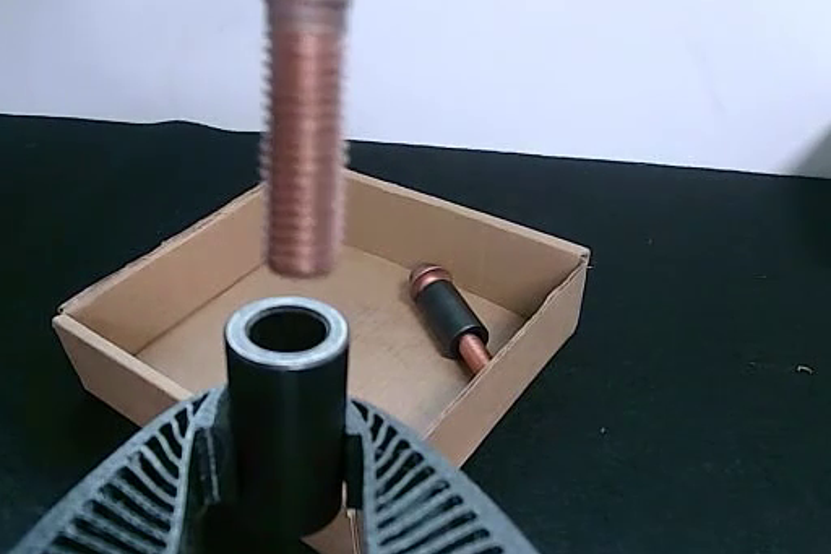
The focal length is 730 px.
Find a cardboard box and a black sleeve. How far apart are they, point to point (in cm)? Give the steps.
Cardboard box: at (515, 273), depth ≈ 36.7 cm
Black sleeve: at (283, 397), depth ≈ 10.9 cm
Difference in the image plane ≈ 10.3 cm
Depth difference = 36.7 - 10.9 = 25.8 cm
Straight-line distance = √(difference in the image plane² + depth difference²) = √(10.3² + 25.8²) = 27.8 cm
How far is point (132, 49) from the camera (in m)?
0.543
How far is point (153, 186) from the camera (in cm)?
47.6
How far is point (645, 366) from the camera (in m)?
0.339
